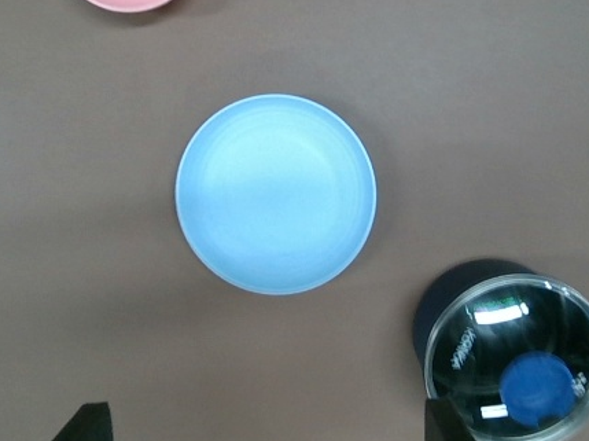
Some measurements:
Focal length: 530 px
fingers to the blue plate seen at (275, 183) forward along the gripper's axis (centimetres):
39.0
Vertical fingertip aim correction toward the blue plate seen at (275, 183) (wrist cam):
up
